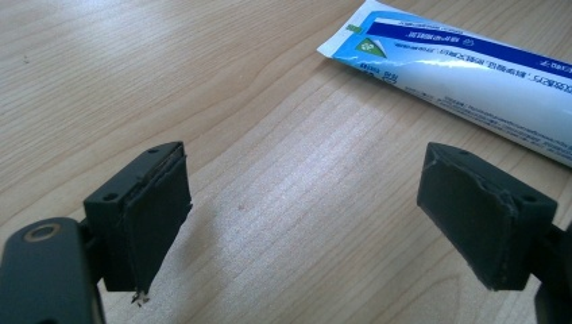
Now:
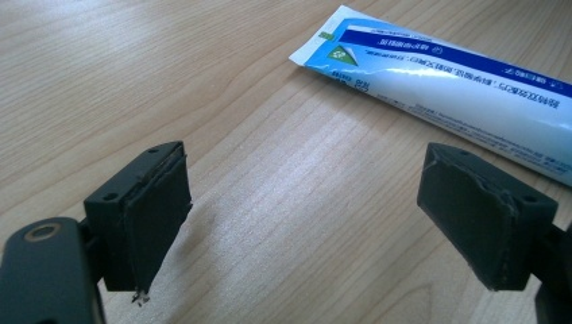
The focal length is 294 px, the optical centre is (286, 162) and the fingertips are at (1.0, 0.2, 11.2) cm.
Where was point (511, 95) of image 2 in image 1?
[545, 87]
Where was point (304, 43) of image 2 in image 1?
[331, 36]
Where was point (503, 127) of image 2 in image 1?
[536, 120]
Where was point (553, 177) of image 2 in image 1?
out of view
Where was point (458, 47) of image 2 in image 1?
[488, 40]
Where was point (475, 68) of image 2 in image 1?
[507, 60]
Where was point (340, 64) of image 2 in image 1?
[368, 56]
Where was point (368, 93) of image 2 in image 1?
[396, 86]
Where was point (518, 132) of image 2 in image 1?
[552, 126]
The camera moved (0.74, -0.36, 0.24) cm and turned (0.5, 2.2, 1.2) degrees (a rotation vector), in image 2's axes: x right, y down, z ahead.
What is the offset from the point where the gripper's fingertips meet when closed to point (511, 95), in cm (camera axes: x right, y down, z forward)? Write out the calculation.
Match in image 1: (545, 87)
Lens distortion: small
Corrected for the turn = (545, 87) rotated by (-0.5, -2.2, -1.2) degrees = (524, 87)
Disparity in x = 524 - 511 = 13 px
Pixels from centre = 524 - 286 = 238 px
Depth = (focal length * move right - pixels from centre * move ahead) / disparity = (294 * 0.74 - 238 * 0.24) / 13 = (217.56 - 57.12) / 13 = 160.44 / 13 = 12.3 cm
Right of the camera = (x - centre x) * depth / focal length = (511 - 286) * 12.3 / 294 = 9.4 cm
Down from the camera = (y - centre y) * depth / focal length = (95 - 162) * 12.3 / 294 = -2.8 cm
Offset = (right, down, depth) - fingertips = (9.4, -2.8, 12.3) - (1.0, 0.2, 11.2) = (8.4, -3.0, 1.1) cm
Between the fingers? no
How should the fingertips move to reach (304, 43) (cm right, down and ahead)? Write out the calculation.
Match in image 1: (331, 36)
Lens distortion: small
Corrected for the turn = (331, 36) rotated by (-0.5, -2.2, -1.2) degrees = (317, 39)
Disparity in x = 317 - 304 = 13 px
Pixels from centre = 317 - 286 = 31 px
Depth = (focal length * move right - pixels from centre * move ahead) / disparity = (294 * 0.74 - 31 * 0.24) / 13 = (217.56 - 7.44) / 13 = 210.12 / 13 = 16.2 cm
Right of the camera = (x - centre x) * depth / focal length = (304 - 286) * 16.2 / 294 = 1.0 cm
Down from the camera = (y - centre y) * depth / focal length = (43 - 162) * 16.2 / 294 = -6.6 cm
Offset = (right, down, depth) - fingertips = (1.0, -6.6, 16.2) - (1.0, 0.2, 11.2) = (0.0, -6.8, 5.0) cm
Between the fingers? no
